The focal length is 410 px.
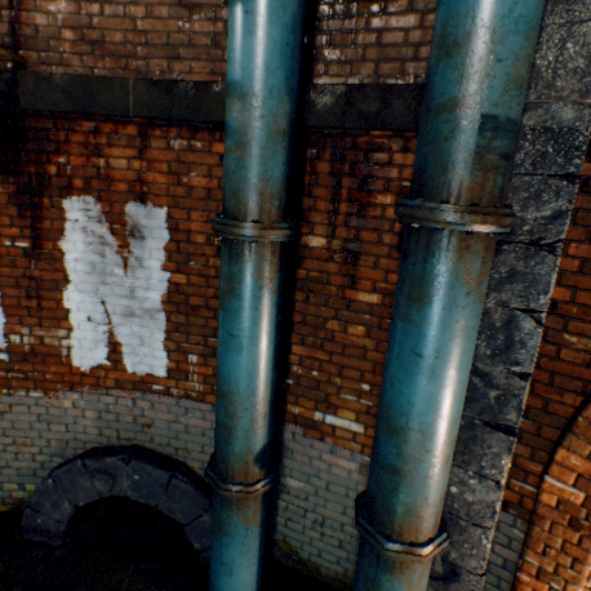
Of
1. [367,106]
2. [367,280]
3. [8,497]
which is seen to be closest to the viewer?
[367,106]

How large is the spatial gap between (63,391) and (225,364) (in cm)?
205

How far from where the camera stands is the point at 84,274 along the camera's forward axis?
12.1ft

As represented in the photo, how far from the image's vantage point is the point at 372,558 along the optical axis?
9.53ft

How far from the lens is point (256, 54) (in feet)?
7.86

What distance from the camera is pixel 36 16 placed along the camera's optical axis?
3.13 m

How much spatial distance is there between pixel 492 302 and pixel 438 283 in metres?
0.52

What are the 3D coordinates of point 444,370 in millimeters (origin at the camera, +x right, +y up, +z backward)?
(857, -431, -2389)

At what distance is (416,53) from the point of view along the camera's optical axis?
2622 millimetres

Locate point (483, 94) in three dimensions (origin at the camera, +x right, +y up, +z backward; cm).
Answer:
(91, 98, -198)

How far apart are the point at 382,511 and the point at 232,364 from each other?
1.40m

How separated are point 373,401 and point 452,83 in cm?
229

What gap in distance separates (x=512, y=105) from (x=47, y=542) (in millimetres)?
5556

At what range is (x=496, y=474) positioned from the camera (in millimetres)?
2749

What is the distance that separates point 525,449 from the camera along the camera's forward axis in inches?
110

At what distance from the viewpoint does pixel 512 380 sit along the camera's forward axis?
2.58m

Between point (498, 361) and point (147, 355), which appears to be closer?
point (498, 361)

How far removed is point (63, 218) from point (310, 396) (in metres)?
2.62

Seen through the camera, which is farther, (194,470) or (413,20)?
(194,470)

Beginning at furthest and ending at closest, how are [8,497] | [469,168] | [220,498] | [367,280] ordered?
1. [8,497]
2. [220,498]
3. [367,280]
4. [469,168]

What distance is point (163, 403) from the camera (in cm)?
394

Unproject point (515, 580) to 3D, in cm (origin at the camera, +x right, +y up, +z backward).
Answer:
(151, -196, -290)

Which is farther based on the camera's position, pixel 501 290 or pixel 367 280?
pixel 367 280
